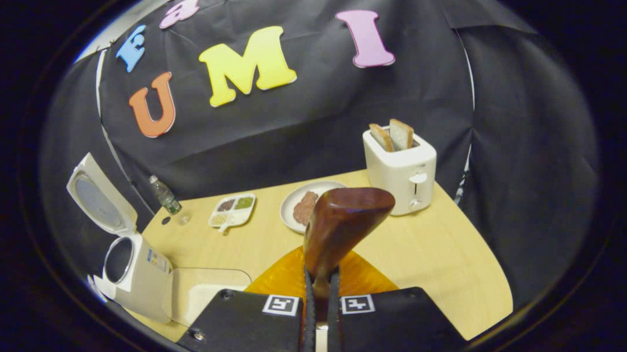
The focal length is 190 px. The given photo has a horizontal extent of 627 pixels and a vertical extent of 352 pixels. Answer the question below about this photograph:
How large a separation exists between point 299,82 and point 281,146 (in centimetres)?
27.8

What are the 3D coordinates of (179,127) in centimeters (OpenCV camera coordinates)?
(-57.6, -23.0, 62.8)

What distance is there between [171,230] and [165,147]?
0.42 m

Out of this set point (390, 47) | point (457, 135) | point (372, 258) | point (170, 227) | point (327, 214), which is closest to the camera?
point (327, 214)

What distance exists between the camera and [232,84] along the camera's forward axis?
580 millimetres

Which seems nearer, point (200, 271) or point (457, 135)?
point (200, 271)

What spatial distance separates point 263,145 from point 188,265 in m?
0.55

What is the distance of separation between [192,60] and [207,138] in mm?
402

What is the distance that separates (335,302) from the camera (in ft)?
0.22

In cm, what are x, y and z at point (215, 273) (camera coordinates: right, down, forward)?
(-23.6, 27.0, 34.9)

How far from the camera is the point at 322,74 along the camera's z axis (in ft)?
1.87

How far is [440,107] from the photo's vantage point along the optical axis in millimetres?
590

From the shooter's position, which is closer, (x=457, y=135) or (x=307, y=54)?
(x=307, y=54)

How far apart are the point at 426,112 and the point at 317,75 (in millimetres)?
453

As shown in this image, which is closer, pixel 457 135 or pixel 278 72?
pixel 278 72

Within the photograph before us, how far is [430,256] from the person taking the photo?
279 millimetres

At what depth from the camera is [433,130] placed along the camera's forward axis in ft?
2.10

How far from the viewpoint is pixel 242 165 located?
730 mm

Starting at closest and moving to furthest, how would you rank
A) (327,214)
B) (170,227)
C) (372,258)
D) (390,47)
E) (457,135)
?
(327,214) < (372,258) < (390,47) < (170,227) < (457,135)

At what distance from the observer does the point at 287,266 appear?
10.8 cm

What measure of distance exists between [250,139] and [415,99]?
0.66 meters

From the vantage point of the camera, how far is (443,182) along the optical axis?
75.3 cm

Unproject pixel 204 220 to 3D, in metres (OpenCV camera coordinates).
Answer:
(-0.380, 0.180, 0.557)
